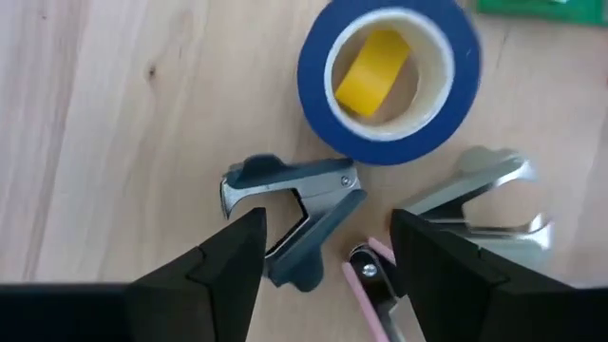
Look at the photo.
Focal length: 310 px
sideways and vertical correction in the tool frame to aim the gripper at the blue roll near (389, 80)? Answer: Right: 2.2 cm / up: 4.7 cm.
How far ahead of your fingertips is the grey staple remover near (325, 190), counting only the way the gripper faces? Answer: About 1.1 cm.
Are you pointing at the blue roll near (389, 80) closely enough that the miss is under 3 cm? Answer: No.
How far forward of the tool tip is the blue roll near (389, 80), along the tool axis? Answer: About 2.3 cm.
